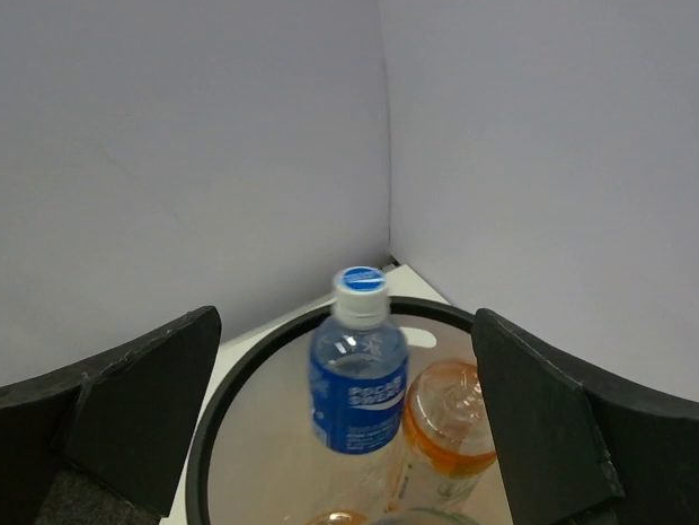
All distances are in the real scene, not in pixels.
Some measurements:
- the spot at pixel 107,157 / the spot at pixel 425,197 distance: 14.6 inches.
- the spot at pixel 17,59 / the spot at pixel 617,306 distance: 22.0 inches.
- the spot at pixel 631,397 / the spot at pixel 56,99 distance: 19.6 inches.
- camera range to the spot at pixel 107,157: 18.0 inches.
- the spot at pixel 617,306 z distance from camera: 14.7 inches.
